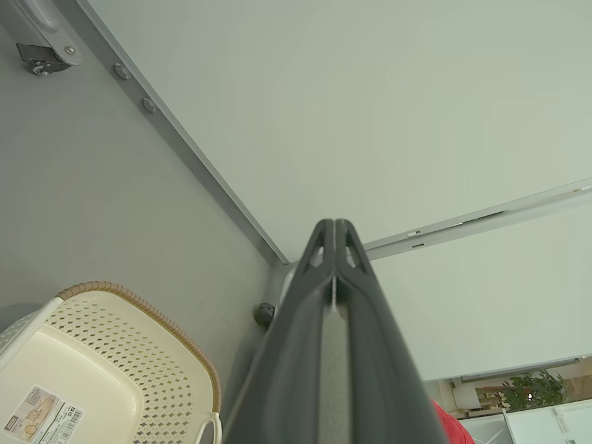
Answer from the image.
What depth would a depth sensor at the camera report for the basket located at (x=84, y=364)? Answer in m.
0.443
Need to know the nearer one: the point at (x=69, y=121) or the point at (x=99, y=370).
point at (x=99, y=370)
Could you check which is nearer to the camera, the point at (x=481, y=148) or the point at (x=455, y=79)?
point at (x=455, y=79)
